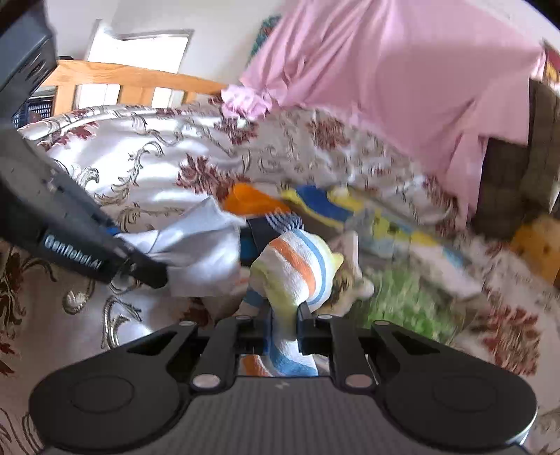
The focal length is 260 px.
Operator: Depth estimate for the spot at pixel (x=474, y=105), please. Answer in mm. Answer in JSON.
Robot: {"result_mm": 702}
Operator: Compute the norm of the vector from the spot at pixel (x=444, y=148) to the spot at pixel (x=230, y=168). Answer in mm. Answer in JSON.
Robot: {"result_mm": 863}
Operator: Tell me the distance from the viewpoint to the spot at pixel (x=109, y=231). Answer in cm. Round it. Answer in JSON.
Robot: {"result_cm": 15}
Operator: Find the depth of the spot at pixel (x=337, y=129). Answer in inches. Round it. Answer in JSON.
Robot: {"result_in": 29}
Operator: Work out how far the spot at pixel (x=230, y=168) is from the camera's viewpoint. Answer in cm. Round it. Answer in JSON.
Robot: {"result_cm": 50}
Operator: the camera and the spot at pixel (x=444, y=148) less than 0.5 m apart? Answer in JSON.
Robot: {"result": false}
